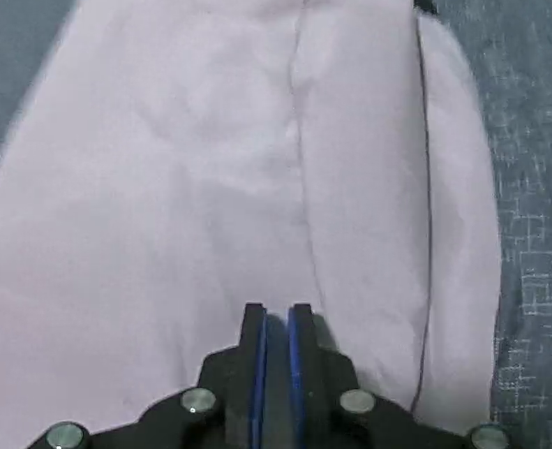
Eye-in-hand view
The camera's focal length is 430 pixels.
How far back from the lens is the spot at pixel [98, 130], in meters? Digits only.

0.170

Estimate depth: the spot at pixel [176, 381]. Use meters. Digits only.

0.117

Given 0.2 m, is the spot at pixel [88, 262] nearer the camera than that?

yes

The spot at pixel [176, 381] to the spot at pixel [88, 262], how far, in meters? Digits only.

0.057

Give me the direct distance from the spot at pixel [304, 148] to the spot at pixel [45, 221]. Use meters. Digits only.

0.108

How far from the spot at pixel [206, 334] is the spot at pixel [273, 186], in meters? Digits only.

0.050

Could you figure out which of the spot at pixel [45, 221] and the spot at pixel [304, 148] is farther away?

spot at pixel [45, 221]

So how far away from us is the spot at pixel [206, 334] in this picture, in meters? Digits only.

0.122

